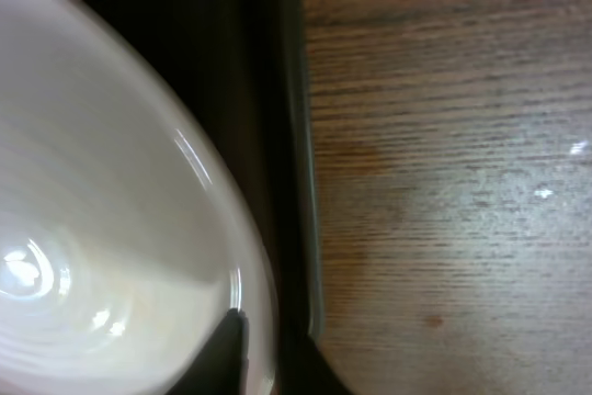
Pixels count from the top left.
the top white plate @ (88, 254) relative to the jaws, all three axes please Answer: 0.058 m left, 0.004 m up and 0.029 m forward to get there.
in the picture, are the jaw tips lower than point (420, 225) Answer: Yes.
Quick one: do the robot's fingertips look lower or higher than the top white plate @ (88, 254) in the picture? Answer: In the picture, the robot's fingertips appear lower than the top white plate @ (88, 254).
